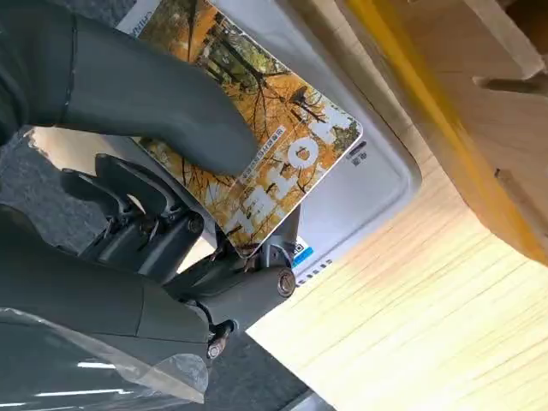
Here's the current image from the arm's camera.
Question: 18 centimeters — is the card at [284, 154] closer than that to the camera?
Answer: yes

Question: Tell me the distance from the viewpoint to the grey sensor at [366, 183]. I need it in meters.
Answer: From the lens, the grey sensor at [366, 183] is about 0.142 meters away.

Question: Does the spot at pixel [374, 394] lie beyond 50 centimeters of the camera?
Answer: no

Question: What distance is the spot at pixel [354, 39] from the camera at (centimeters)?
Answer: From the viewpoint of this photo, the spot at pixel [354, 39] is 14.4 centimeters away.

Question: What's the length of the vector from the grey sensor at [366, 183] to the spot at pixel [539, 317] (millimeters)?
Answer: distance from the grey sensor at [366, 183] to the spot at pixel [539, 317] is roughly 129 millimeters

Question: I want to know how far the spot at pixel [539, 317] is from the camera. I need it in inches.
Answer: The z-distance from the camera to the spot at pixel [539, 317] is 7.6 inches.

